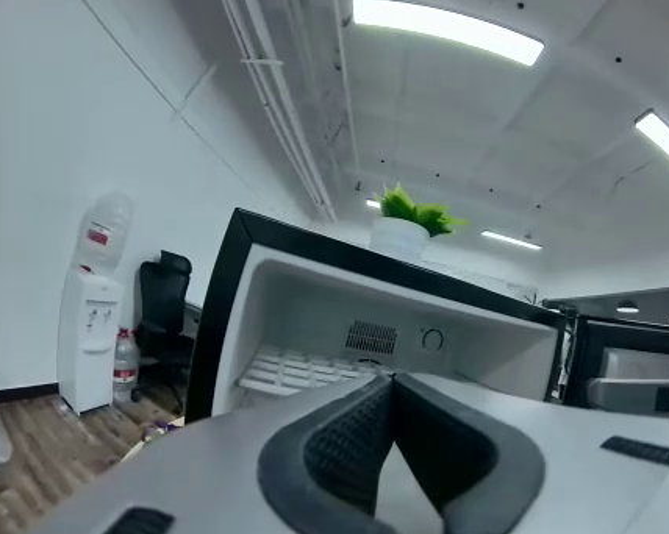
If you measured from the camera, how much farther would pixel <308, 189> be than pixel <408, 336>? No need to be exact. roughly 3.5 metres
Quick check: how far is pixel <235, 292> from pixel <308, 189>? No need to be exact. roughly 4.0 metres
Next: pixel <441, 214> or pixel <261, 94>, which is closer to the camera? pixel <441, 214>
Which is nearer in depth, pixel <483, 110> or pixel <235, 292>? pixel <235, 292>
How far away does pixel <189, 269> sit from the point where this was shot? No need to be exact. roughly 2.1 metres
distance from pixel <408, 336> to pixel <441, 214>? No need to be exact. roughly 0.2 metres
